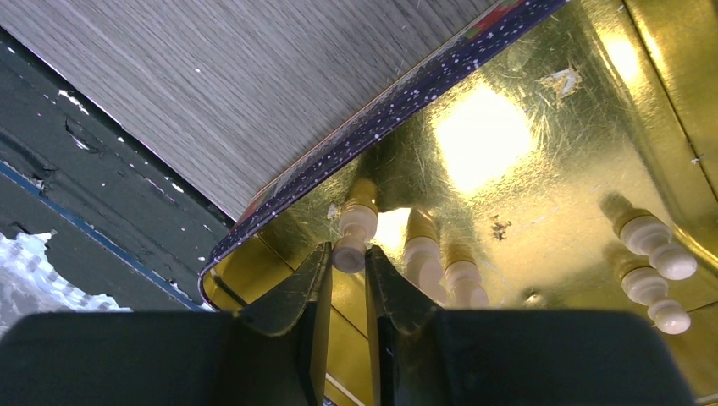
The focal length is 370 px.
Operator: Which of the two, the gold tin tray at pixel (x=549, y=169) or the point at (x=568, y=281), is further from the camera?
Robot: the point at (x=568, y=281)
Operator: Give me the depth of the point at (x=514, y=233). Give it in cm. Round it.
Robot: 17cm
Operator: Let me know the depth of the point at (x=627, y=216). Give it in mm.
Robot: 155mm
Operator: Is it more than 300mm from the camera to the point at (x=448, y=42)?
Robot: no
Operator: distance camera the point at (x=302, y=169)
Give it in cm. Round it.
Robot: 13cm
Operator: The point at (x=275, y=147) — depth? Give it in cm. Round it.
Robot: 16cm
